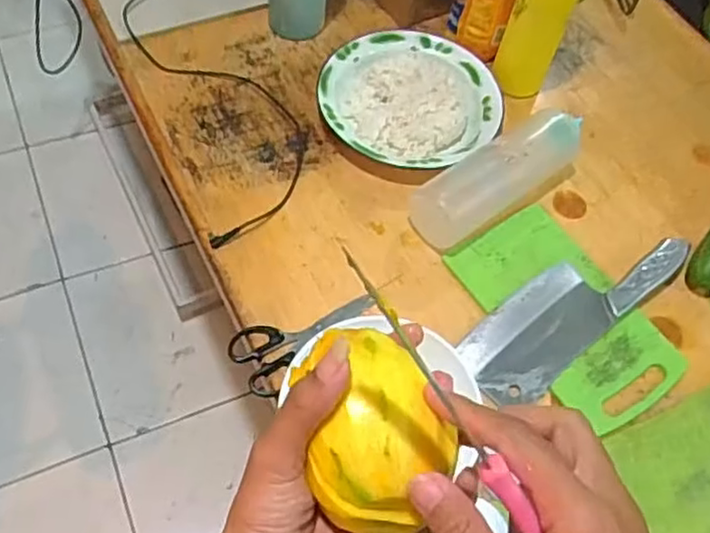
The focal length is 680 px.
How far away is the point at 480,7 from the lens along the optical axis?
824 mm

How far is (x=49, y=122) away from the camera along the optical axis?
171.4 cm

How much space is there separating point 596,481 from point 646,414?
0.40 metres

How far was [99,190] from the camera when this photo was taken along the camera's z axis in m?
1.63

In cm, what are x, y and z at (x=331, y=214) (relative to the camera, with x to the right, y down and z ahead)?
(-2.5, -5.6, 72.9)

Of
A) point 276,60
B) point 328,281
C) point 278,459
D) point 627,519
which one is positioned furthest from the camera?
point 276,60

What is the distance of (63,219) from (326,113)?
42.07 inches

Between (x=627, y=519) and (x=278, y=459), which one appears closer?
(x=627, y=519)

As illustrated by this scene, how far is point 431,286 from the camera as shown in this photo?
0.70m

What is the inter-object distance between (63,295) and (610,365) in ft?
4.02

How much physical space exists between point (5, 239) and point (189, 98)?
0.99 m

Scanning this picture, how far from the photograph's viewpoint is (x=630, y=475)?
0.62 metres

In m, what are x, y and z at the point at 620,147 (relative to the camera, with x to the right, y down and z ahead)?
(0.324, -0.145, 0.828)

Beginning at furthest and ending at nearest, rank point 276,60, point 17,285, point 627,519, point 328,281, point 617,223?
1. point 17,285
2. point 276,60
3. point 617,223
4. point 328,281
5. point 627,519

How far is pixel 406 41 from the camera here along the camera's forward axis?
844 mm

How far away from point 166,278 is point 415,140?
922 mm

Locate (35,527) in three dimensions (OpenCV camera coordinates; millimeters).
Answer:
(-600, 489, 1276)

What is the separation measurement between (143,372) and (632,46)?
109.2 cm

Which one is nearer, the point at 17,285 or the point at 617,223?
the point at 617,223

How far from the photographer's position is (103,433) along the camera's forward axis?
1.36 metres

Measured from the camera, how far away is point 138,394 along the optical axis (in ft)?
4.59

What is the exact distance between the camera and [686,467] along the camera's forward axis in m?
0.62
